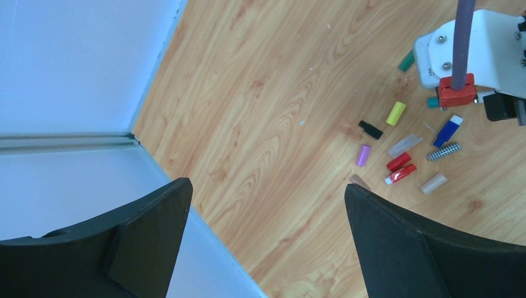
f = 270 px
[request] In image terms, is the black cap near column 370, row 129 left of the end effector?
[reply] No
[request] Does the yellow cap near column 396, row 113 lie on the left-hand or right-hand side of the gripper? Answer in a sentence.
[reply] From the hand's current position, the yellow cap near column 396, row 113 is to the right.
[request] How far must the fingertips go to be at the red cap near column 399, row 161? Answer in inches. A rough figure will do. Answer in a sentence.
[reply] Measured from the fingertips, the red cap near column 399, row 161 is 10 inches away.
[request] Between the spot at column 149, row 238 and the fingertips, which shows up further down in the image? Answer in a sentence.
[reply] The spot at column 149, row 238 is further down in the image.
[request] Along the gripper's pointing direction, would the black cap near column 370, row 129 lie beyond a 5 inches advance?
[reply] Yes
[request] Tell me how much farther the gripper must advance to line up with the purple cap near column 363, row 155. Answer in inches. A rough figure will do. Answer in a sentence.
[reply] The axial distance from the jaws to the purple cap near column 363, row 155 is 6 inches.
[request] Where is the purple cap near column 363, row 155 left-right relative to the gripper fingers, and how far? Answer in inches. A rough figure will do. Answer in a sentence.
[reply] The left-right offset of the purple cap near column 363, row 155 with respect to the end effector is 5 inches to the right.
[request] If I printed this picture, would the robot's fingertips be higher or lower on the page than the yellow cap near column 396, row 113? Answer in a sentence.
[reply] The robot's fingertips are lower in the picture.
